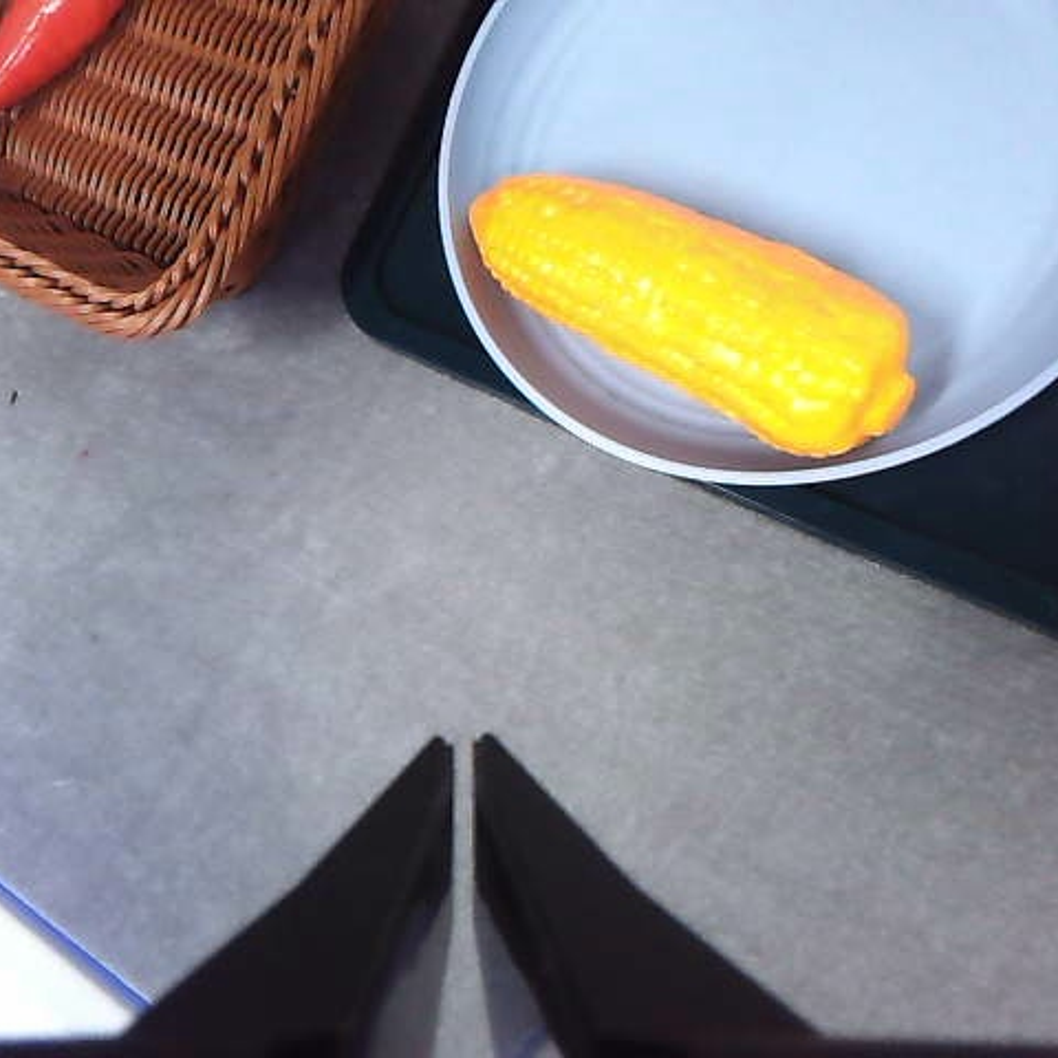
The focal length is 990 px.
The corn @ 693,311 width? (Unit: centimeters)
Probably around 4.6 centimeters.

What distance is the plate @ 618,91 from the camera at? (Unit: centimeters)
The depth is 32.4 centimeters.

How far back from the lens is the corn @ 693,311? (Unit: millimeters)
It's roughly 262 millimeters from the lens.

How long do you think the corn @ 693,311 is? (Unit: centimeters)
Roughly 13.5 centimeters.

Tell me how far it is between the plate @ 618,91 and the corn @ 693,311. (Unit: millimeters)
I get 105 millimeters.

